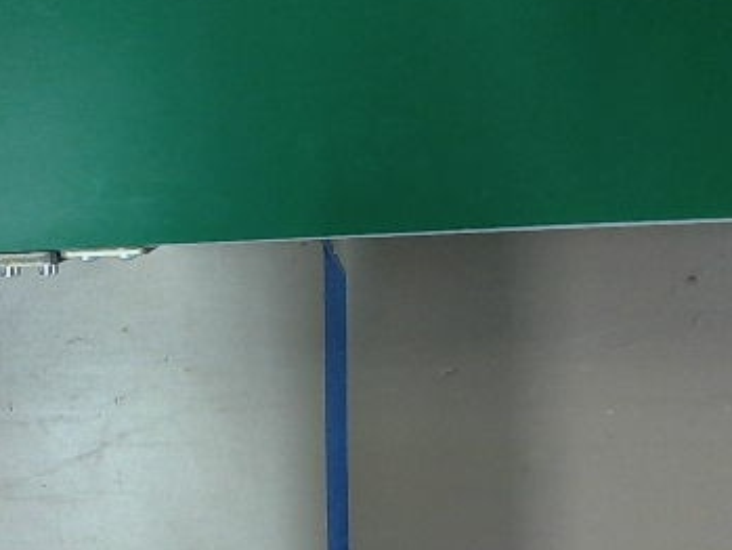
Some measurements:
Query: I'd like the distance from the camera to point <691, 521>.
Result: 469 mm
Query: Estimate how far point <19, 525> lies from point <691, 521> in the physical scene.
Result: 315 mm
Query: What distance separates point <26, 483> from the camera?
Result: 440 mm
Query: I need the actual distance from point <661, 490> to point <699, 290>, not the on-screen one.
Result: 94 mm
